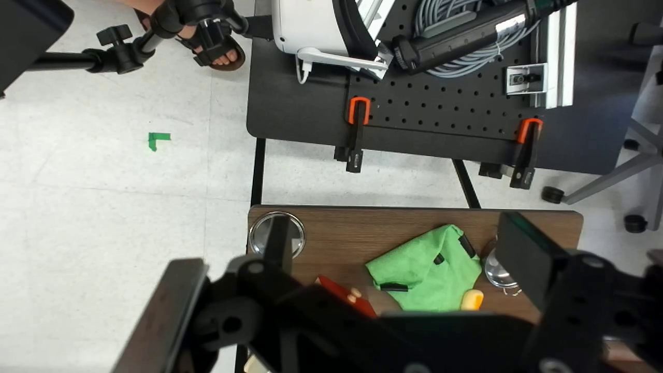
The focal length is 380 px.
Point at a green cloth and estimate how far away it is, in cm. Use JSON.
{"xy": [430, 272], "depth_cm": 70.3}
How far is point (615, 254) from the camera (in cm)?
161.2
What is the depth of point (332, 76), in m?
0.564
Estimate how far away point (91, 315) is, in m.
1.472
